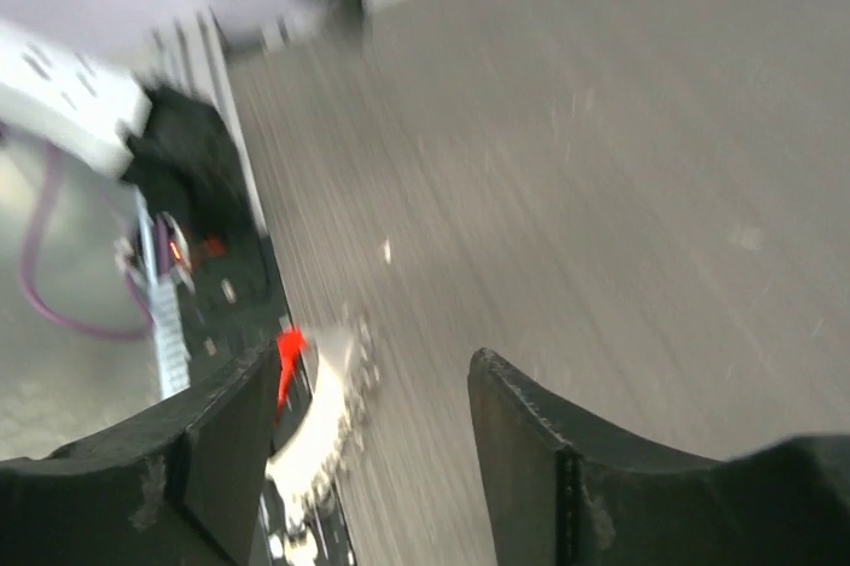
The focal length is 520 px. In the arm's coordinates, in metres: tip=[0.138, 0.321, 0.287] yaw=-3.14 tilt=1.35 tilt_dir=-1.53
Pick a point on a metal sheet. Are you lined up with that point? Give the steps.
Metal sheet: at (582, 181)
Going straight down, the gripper lands at: (442, 483)
Offset right in the picture ~ 0.138 m
Offset up in the picture ~ 0.249 m
Picture right, in the arm's axes = (cos(yaw), sin(yaw)) = (cos(-3.14), sin(-3.14)) = (-1.000, -0.002)
Picture up, in the arm's axes = (-sin(yaw), cos(yaw)) = (0.002, -1.000)
Move = offset right * picture right + offset up * picture up = 0.138 * (-1.000, -0.002) + 0.249 * (0.002, -1.000) = (-0.138, -0.249) m
Target = tip + move = (0.138, 0.321) + (-0.138, -0.249) = (0.000, 0.072) m
Distance to move = sqrt((-0.138)**2 + (-0.249)**2) = 0.285 m
Lined up (within 0.02 m)? 0.285 >= 0.02, so no
